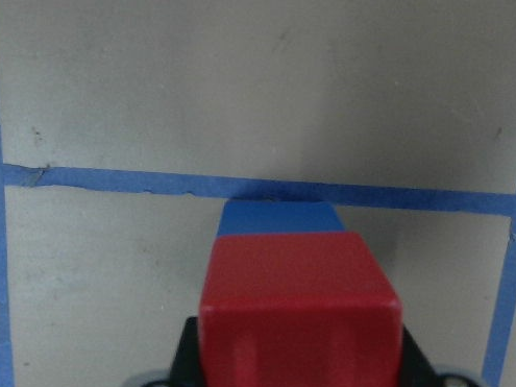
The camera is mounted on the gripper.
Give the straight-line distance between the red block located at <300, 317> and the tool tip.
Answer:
around 44 mm
